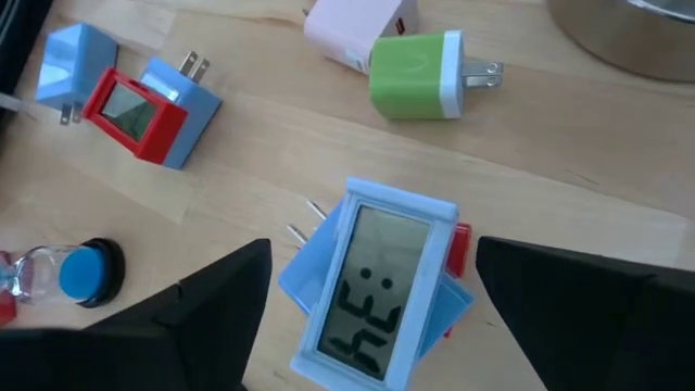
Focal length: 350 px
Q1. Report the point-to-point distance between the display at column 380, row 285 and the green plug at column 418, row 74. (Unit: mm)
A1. 92

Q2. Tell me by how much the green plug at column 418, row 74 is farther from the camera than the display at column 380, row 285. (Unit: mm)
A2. 44

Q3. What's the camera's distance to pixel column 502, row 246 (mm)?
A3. 95

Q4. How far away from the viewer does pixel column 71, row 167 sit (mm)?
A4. 272

